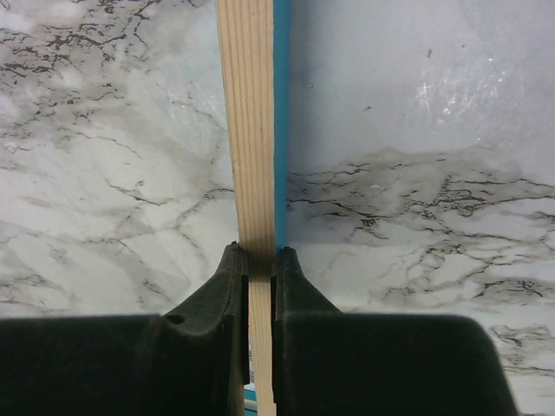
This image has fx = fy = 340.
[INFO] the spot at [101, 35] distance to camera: 11.8cm.
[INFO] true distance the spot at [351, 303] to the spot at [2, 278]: 24.5cm.
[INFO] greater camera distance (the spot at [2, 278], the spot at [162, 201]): The spot at [2, 278].
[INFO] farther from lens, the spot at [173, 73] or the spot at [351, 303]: The spot at [351, 303].
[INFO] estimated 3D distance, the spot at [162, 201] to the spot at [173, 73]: 6.2cm.
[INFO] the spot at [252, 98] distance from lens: 10.1cm.
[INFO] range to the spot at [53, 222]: 18.9cm.
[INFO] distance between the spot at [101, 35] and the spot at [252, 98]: 6.4cm.
